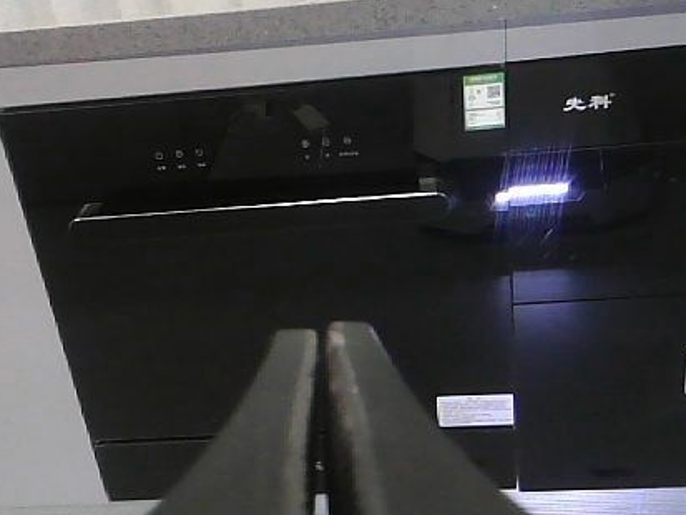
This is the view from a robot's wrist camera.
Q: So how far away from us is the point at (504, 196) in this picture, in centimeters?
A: Roughly 97.1 cm from the viewpoint.
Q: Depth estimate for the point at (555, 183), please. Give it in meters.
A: Depth: 0.958 m.
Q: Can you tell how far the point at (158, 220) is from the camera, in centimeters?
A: The point at (158, 220) sits about 98.0 cm away.
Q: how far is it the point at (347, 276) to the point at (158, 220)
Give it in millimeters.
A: Approximately 241 mm.
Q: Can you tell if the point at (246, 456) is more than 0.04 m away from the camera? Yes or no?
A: Yes.
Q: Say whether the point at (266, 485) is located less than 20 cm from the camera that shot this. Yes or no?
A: Yes.
